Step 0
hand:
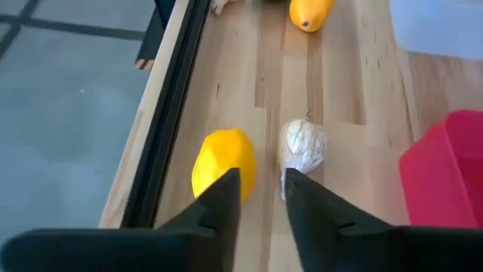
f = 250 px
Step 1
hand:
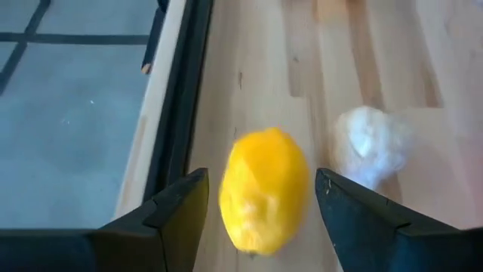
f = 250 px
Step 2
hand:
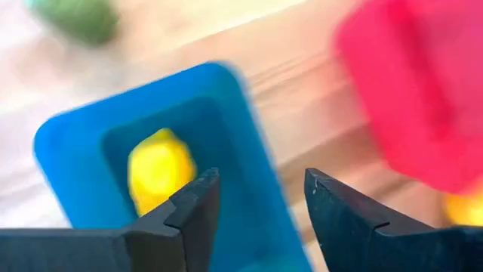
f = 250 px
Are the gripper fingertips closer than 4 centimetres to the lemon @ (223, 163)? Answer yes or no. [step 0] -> no
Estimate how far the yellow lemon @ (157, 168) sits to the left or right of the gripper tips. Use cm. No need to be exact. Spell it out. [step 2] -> left by six centimetres
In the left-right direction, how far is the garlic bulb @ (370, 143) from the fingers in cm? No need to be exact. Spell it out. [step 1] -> right by six centimetres
